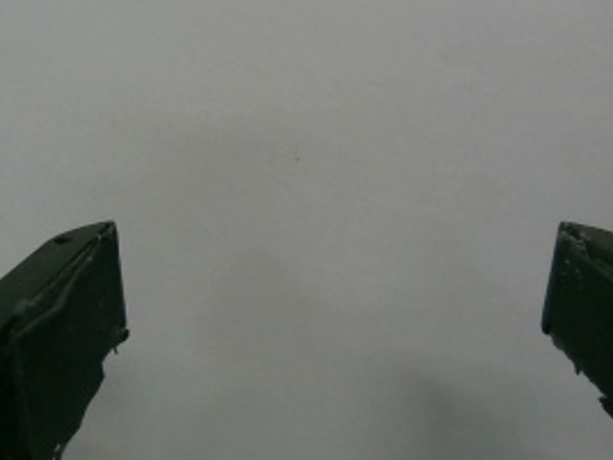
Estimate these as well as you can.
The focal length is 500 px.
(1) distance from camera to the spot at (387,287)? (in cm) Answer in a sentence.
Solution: The estimated depth of the spot at (387,287) from the camera is 14.3 cm.
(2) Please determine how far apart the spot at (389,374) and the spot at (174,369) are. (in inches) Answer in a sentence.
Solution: The spot at (389,374) and the spot at (174,369) are 2.2 in apart.
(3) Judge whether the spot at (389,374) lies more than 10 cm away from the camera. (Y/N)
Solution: Y.
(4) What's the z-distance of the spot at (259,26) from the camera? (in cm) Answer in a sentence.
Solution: The z-distance from the camera to the spot at (259,26) is 19.2 cm.
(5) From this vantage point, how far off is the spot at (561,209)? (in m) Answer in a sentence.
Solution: The spot at (561,209) lies at roughly 0.164 m from the camera.
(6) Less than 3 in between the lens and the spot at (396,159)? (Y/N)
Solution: N.
